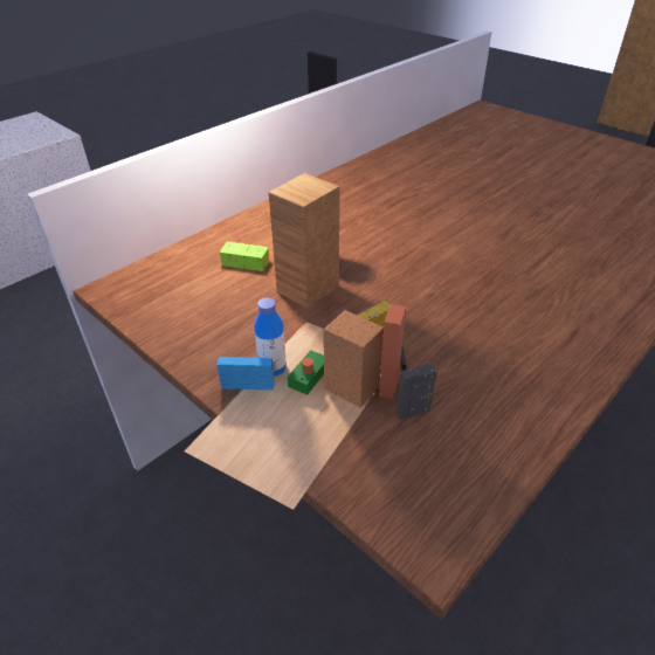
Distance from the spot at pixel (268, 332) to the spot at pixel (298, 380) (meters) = 0.10
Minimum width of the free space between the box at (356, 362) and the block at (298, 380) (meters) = 0.02
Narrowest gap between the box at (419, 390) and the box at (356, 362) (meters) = 0.06
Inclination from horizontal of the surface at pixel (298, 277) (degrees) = 90
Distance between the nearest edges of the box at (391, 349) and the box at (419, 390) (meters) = 0.03
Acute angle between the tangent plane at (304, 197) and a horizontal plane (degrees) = 1
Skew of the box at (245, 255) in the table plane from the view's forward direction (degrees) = 75
